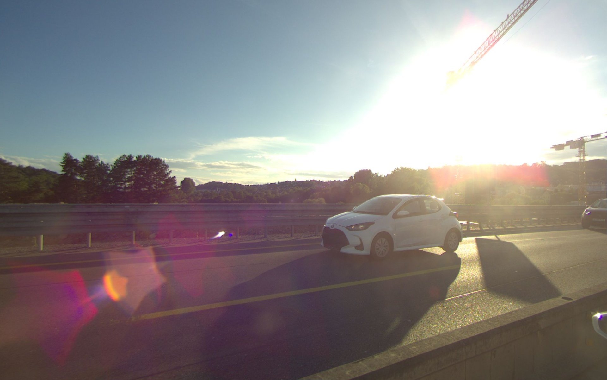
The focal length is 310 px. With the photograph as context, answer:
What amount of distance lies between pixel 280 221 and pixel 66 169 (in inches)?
3414

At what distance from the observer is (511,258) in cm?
741

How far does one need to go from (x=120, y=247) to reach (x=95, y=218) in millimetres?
1146

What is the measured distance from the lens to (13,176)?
3069 inches

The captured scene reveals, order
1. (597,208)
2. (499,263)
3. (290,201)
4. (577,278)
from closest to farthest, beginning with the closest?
(577,278) → (499,263) → (290,201) → (597,208)

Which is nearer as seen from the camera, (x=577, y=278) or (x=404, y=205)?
(x=577, y=278)

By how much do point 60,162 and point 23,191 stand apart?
34.2ft

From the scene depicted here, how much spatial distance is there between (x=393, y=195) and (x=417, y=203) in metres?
1.04

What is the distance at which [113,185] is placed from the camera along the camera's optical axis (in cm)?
7599

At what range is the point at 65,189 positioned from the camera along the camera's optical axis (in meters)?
74.7

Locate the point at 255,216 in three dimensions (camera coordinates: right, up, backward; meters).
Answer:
(-1.67, -0.77, -10.30)

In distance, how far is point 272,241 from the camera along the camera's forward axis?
29.8ft

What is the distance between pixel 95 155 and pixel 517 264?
9154 cm

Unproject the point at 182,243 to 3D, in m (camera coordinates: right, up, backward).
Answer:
(-3.39, -1.35, -8.52)

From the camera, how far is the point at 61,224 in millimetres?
7901

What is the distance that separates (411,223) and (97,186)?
84724 mm

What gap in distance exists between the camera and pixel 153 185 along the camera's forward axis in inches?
2972

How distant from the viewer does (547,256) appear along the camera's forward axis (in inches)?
305

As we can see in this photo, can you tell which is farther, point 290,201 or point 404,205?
point 290,201

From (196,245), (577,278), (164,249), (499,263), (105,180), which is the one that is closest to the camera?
(577,278)

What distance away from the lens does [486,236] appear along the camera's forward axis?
11.2 m

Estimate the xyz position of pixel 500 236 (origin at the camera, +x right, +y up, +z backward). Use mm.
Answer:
(7053, -1525, -11244)
